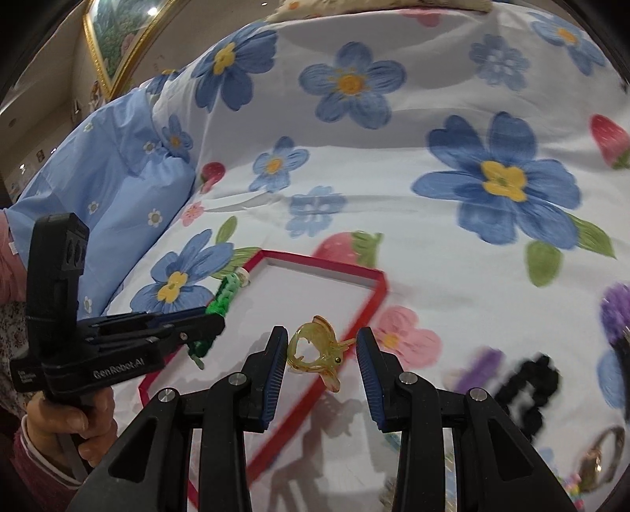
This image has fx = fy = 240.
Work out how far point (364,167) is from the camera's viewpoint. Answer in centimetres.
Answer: The depth is 38.6 centimetres.
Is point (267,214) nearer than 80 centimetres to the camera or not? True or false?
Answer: True
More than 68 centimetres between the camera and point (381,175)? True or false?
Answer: False
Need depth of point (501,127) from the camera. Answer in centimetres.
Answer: Somewhere near 25.9 centimetres.
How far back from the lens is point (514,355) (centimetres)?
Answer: It's 14.6 centimetres away.
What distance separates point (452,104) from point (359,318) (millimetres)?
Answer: Somewhere around 367 millimetres.
